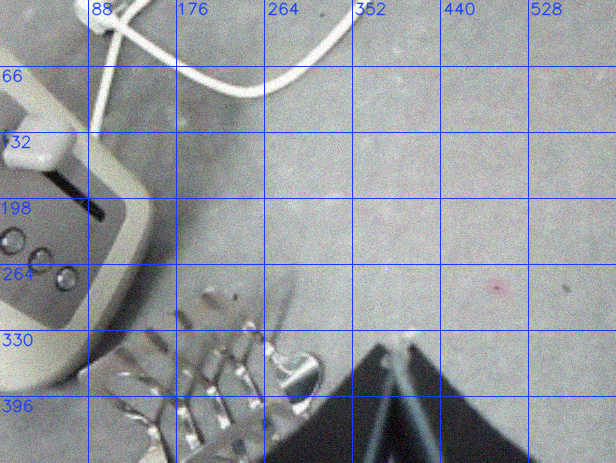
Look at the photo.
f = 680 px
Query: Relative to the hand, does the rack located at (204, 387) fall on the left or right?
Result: left
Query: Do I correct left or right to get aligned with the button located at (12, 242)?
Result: left
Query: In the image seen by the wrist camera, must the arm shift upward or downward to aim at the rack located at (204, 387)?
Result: down
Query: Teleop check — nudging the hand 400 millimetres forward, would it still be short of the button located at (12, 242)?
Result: nope
